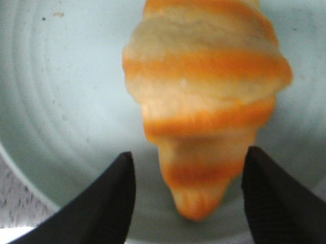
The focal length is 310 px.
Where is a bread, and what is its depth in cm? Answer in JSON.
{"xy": [205, 76], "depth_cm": 12.7}
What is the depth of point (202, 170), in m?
0.134
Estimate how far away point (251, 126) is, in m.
0.138
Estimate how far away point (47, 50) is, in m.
0.168
